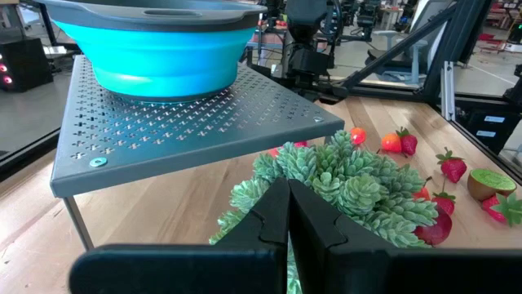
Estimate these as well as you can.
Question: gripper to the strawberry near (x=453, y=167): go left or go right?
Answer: The strawberry near (x=453, y=167)? right.

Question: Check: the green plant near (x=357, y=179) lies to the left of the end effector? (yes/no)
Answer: no

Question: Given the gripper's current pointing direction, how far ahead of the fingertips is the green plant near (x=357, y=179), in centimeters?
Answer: 3.5 centimeters.

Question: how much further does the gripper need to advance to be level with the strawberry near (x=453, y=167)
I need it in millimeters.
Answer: Approx. 279 millimeters.

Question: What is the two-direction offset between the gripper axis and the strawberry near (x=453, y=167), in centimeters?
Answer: Shift 28.8 centimeters to the right and 11.1 centimeters down.

